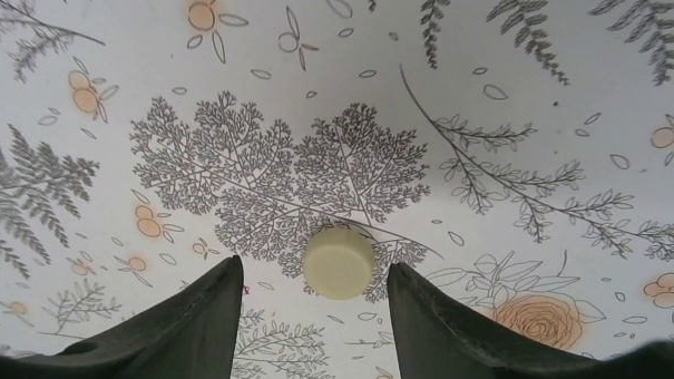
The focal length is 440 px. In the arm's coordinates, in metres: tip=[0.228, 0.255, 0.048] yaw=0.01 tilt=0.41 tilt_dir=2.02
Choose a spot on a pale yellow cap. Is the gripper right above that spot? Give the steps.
Pale yellow cap: at (338, 259)
Spot straight below the gripper: (332, 215)
Gap right in the image ~ 0.004 m
Gap up in the image ~ -0.014 m
Image right, in the arm's axes = (cos(yaw), sin(yaw)) = (cos(0.01), sin(0.01)) = (1.000, 0.010)
Image up, in the arm's axes = (-sin(yaw), cos(yaw)) = (-0.010, 1.000)
Move = gap right * image right + gap up * image up = 0.004 * (1.000, 0.010) + (-0.014) * (-0.010, 1.000) = (0.004, -0.014) m
New position = tip + move = (0.228, 0.255) + (0.004, -0.014) = (0.232, 0.241) m
Length of the move = sqrt(0.004**2 + (-0.014)**2) = 0.015 m
Lined up (within 0.02 m)? 0.015 < 0.02, so yes
